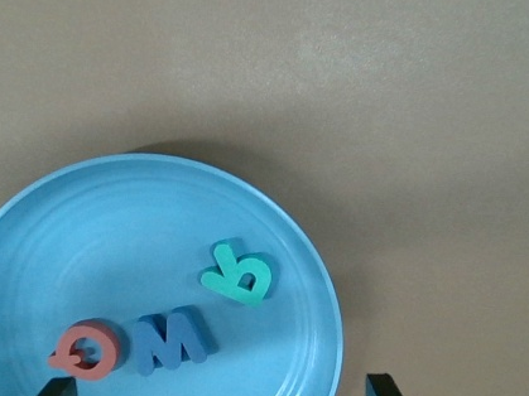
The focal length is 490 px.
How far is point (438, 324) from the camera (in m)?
0.273
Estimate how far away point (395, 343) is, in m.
0.274
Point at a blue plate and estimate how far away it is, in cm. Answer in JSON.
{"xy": [110, 238], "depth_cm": 25.9}
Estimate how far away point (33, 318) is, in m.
0.264
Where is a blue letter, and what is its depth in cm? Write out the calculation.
Position in the image: (149, 346)
Opposite edges: (132, 349), (198, 334)
Apparent size = sqrt((198 - 132)^2 + (349 - 334)^2) = 68 px
Actual size ≈ 3.7 cm
Depth = focal length * actual size / apparent size = 490 * 3.7 / 68 = 26.7 cm
